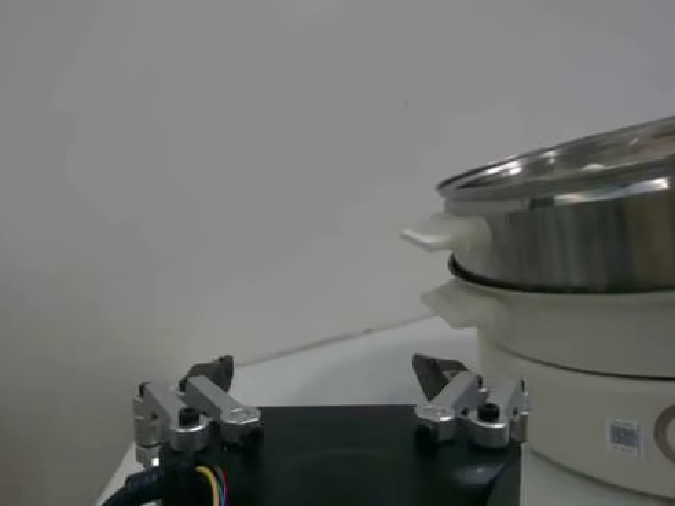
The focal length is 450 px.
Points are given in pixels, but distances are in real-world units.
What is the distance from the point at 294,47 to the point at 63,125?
0.349 meters

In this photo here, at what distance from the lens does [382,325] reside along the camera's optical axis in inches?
28.37

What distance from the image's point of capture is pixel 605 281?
273 millimetres

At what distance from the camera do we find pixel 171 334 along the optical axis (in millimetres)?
687

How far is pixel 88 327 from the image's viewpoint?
0.671 metres

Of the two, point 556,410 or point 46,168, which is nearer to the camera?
point 556,410

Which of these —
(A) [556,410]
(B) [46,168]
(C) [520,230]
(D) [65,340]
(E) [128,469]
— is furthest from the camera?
(D) [65,340]

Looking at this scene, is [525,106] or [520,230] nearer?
[520,230]

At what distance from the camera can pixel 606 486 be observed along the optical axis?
0.318 metres

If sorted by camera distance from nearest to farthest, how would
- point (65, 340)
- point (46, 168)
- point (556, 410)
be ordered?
point (556, 410), point (46, 168), point (65, 340)

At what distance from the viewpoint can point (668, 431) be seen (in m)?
0.277

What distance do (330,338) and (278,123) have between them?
33.8 cm

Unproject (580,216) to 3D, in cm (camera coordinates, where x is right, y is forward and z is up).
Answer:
(13.9, 27.0, 2.1)

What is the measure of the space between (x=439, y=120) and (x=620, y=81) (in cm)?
27.1

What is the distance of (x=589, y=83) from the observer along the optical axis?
68.7 centimetres

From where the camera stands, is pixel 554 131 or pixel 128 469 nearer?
pixel 128 469

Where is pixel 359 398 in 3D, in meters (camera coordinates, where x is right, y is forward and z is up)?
(0.024, 0.527, -0.168)

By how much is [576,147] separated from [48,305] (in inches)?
29.08

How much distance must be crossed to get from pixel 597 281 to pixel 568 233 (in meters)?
0.033

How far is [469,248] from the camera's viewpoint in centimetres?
33.5

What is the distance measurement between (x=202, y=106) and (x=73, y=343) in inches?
16.37

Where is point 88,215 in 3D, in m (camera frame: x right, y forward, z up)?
(-0.370, 0.641, 0.056)

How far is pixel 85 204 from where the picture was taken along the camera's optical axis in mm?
638
